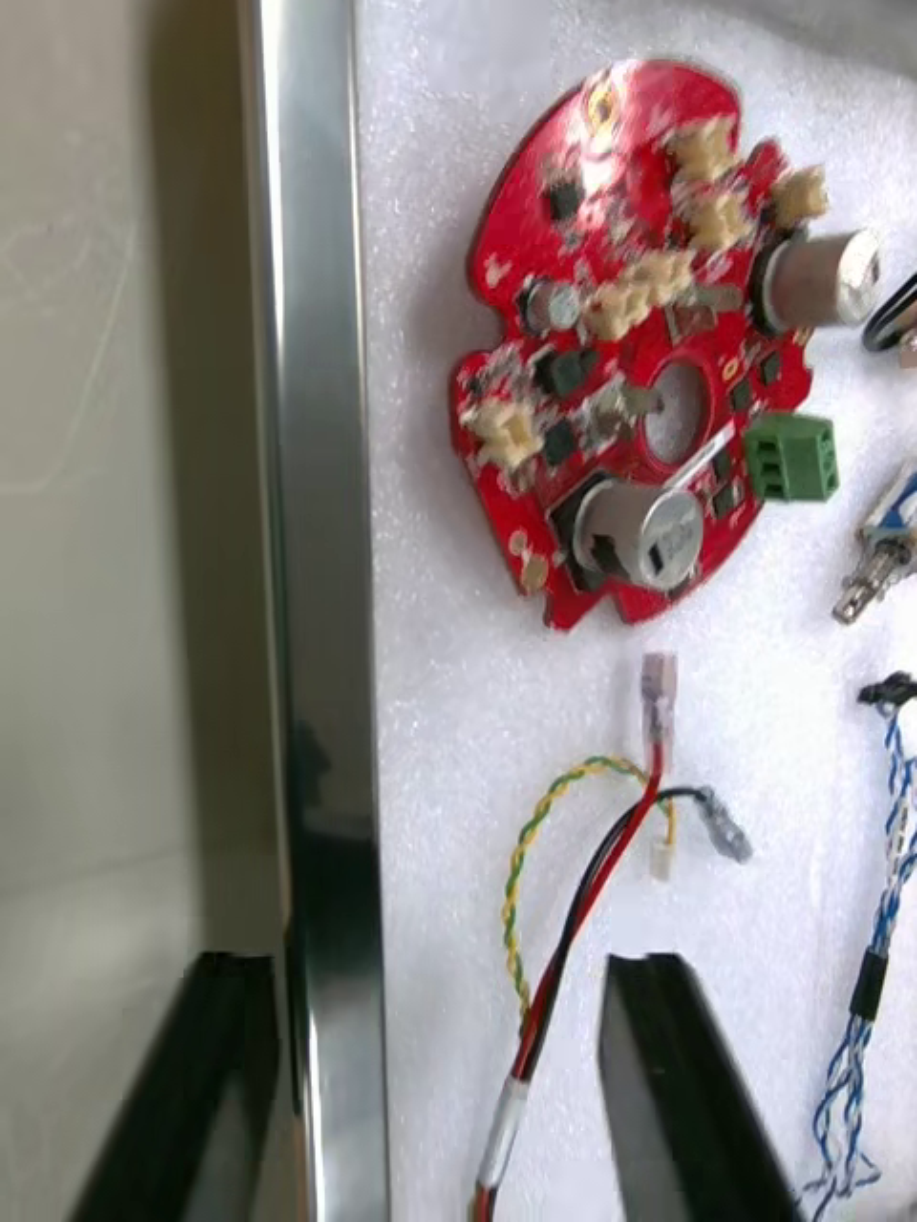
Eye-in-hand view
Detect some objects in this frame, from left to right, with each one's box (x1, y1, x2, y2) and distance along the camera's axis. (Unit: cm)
red circuit board: [451, 61, 812, 628], 11.3 cm
red and black cable: [472, 743, 697, 1222], 15.0 cm
metal connector: [642, 653, 676, 760], 15.2 cm
blue and white twisted cable: [802, 706, 917, 1222], 24.5 cm

